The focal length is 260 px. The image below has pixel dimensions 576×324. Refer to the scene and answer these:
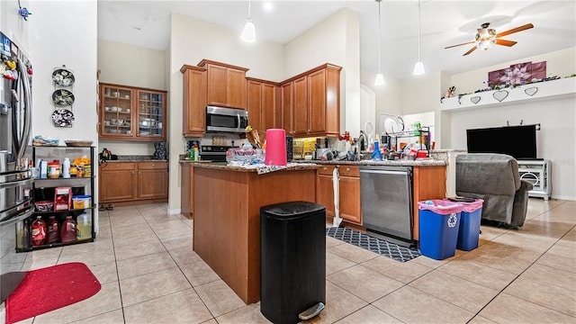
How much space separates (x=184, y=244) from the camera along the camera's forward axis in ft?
9.84

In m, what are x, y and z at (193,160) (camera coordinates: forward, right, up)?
(4.44, -1.58, 0.02)

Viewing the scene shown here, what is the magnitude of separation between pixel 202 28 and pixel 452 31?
16.3 ft

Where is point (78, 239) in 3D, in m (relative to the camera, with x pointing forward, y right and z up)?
(2.98, -2.36, -0.88)

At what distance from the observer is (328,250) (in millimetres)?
2807

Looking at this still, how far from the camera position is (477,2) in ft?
14.3

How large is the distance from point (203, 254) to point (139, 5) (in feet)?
14.1

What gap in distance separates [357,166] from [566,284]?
80.7 inches

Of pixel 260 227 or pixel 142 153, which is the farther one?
pixel 142 153

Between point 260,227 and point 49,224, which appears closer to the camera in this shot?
point 260,227

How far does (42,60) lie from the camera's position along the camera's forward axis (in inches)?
120

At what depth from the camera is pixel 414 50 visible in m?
6.43

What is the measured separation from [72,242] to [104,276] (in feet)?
3.82

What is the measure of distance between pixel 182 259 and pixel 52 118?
232 centimetres

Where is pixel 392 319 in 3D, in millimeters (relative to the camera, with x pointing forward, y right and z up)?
(1613, 640, -963)

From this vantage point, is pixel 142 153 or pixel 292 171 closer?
pixel 292 171

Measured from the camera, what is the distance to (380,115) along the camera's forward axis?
318 inches

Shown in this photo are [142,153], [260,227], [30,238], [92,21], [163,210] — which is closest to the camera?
[260,227]

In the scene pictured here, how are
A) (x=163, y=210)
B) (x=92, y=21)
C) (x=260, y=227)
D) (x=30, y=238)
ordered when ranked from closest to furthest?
(x=260, y=227) → (x=30, y=238) → (x=92, y=21) → (x=163, y=210)

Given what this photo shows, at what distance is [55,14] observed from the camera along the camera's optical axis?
3121mm

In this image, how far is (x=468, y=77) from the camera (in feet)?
25.3

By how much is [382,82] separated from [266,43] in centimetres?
286

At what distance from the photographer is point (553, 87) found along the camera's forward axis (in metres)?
5.82
